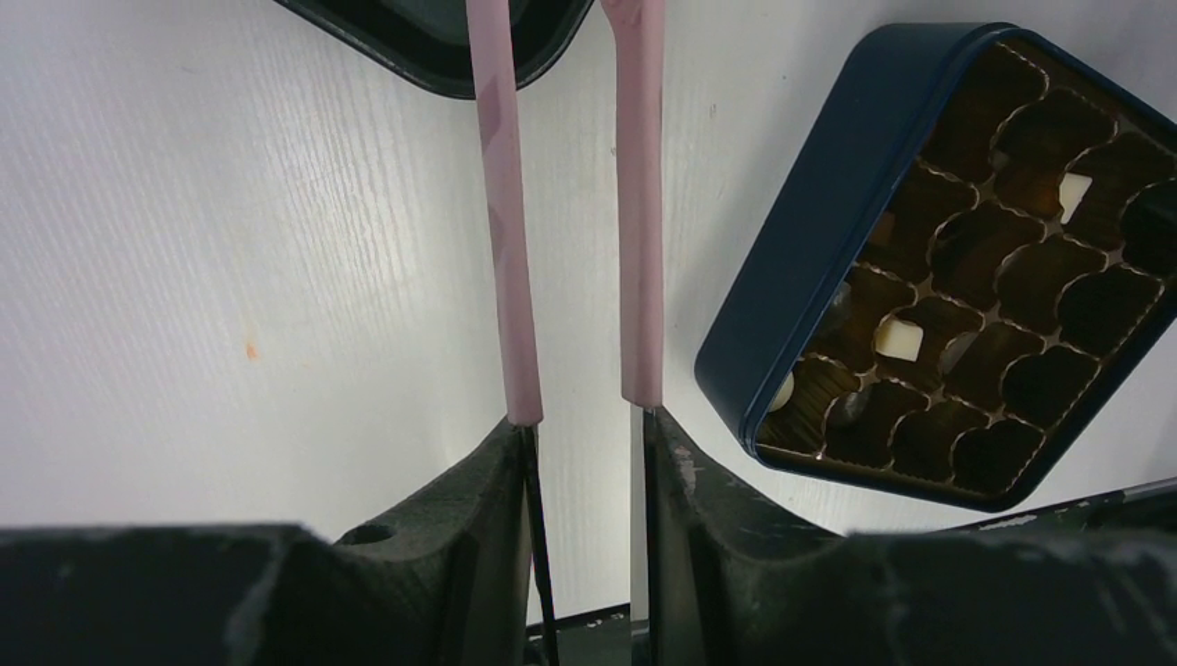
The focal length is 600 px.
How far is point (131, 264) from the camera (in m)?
0.216
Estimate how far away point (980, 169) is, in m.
0.230
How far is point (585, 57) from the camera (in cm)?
22.0
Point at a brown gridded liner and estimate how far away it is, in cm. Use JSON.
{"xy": [1027, 292], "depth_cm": 26.9}
